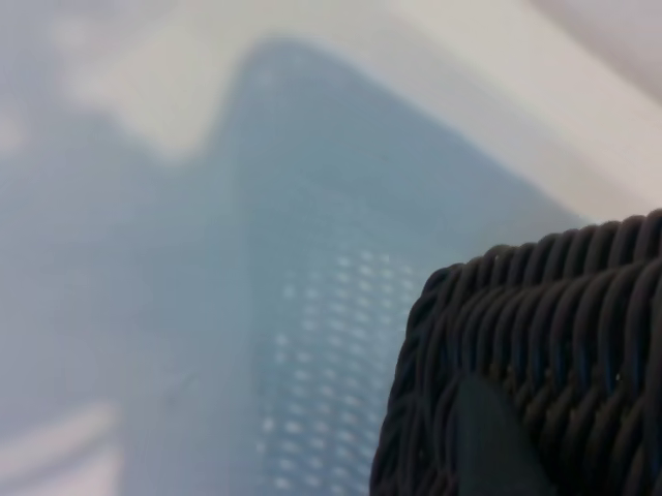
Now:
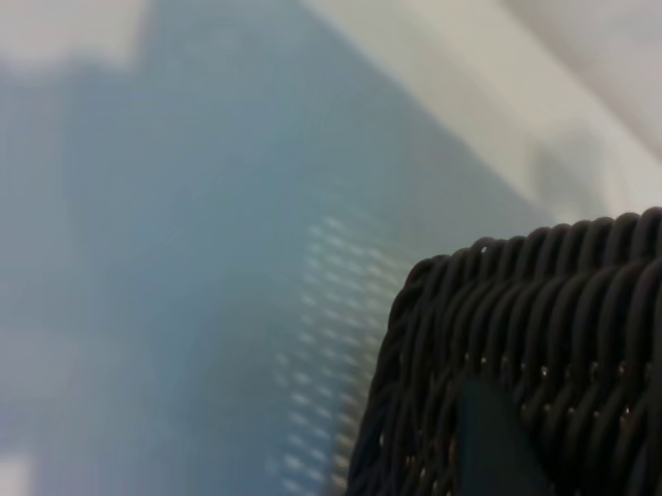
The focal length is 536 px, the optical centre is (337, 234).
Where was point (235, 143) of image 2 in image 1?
[456, 195]
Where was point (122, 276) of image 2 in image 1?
[396, 265]
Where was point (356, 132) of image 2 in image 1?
[538, 192]
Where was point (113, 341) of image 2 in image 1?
[391, 300]
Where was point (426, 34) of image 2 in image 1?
[595, 123]
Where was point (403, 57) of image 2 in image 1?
[576, 140]
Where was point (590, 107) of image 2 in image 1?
out of view
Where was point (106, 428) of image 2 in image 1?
[388, 347]
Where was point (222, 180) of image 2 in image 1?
[449, 217]
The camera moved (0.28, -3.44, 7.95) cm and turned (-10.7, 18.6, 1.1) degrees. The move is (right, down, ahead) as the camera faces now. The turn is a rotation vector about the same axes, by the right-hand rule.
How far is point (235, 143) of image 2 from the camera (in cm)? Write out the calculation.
Same point in image 1: (456, 195)
Lens distortion: small
Corrected for the turn = (456, 195) rotated by (10.7, -18.6, -1.1) degrees = (279, 92)
Parallax in y = 92 - 143 = -51 px
Pixels from centre = 92 - 234 = -142 px
Depth = (focal length * move down - pixels from centre * move ahead) / parallax = (536 * (-3.44) - (-142) * 7.95) / (-51) = (-1843.84 - (-1128.9)) / (-51) = -714.94 / (-51) = 14.0 cm
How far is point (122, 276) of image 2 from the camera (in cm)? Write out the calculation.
Same point in image 1: (396, 265)
Lens distortion: small
Corrected for the turn = (396, 265) rotated by (10.7, -18.6, -1.1) degrees = (219, 164)
Parallax in y = 164 - 276 = -112 px
Pixels from centre = 164 - 234 = -70 px
Depth = (focal length * move down - pixels from centre * move ahead) / parallax = (536 * (-3.44) - (-70) * 7.95) / (-112) = (-1843.84 - (-556.5)) / (-112) = -1287.34 / (-112) = 11.5 cm
